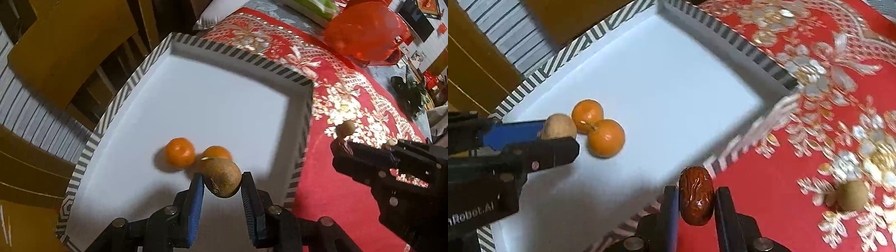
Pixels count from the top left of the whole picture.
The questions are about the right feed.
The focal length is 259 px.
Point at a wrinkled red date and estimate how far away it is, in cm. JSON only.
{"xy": [697, 194], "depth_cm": 11.5}
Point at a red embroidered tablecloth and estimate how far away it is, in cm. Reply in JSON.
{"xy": [845, 106], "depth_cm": 20.6}
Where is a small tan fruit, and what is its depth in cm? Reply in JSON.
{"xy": [852, 194], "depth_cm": 15.4}
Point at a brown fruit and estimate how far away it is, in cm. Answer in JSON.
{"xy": [558, 126], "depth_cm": 15.8}
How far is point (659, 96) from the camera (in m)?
0.252
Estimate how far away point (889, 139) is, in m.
0.181
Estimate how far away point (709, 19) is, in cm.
24.8
